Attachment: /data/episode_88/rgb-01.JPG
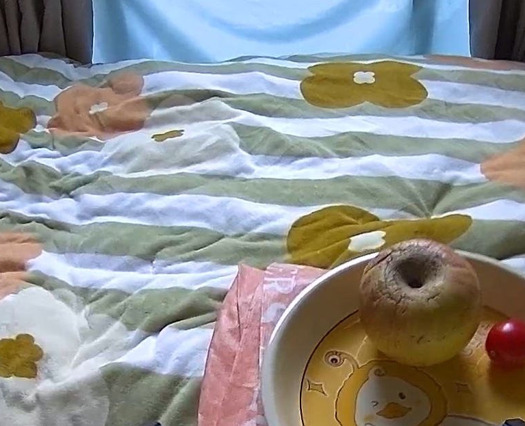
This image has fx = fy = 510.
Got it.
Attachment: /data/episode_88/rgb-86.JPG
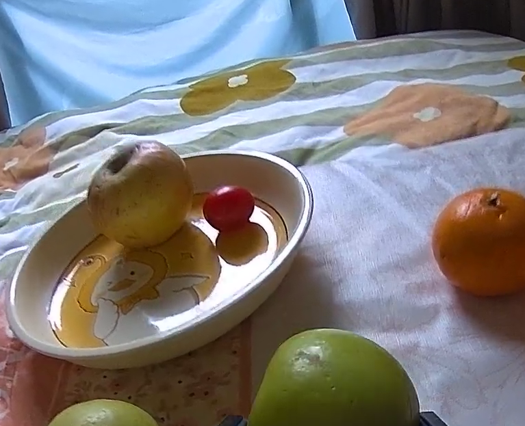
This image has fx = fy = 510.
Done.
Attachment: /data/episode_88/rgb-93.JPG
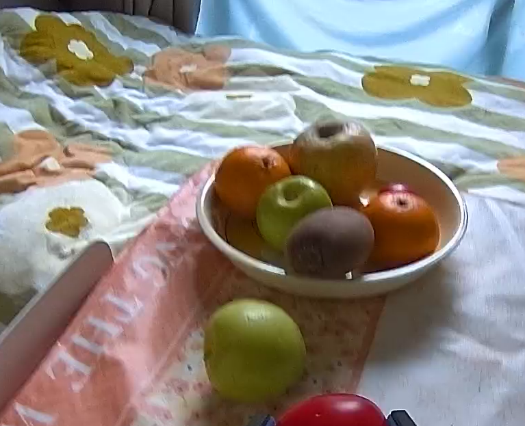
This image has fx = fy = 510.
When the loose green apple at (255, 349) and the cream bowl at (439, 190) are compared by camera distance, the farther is the cream bowl.
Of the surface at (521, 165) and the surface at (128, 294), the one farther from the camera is the surface at (521, 165).
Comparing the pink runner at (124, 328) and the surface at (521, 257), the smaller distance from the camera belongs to the pink runner at (124, 328).
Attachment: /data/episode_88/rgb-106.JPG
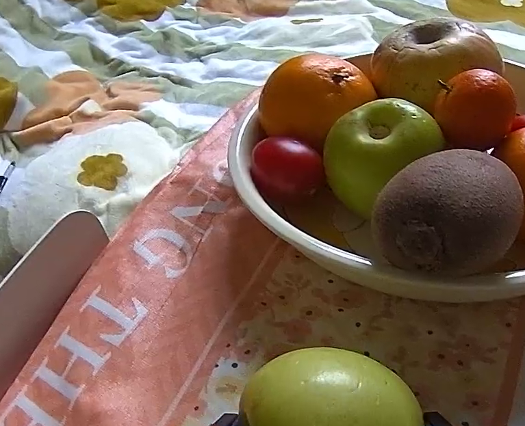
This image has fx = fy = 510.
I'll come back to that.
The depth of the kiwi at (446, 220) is 152 millimeters.
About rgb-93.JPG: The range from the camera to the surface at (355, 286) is 299 millimeters.
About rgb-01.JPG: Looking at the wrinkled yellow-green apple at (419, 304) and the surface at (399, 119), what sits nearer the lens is the wrinkled yellow-green apple at (419, 304).
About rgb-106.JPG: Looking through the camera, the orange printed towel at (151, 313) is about 210 millimeters away.
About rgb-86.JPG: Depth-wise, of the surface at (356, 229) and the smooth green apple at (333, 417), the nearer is the smooth green apple at (333, 417).
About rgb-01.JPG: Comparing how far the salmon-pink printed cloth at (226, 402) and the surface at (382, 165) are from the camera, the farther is the surface at (382, 165).
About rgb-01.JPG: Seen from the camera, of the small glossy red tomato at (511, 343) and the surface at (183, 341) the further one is the surface at (183, 341).
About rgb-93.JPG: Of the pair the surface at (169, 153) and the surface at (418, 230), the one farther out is the surface at (169, 153).
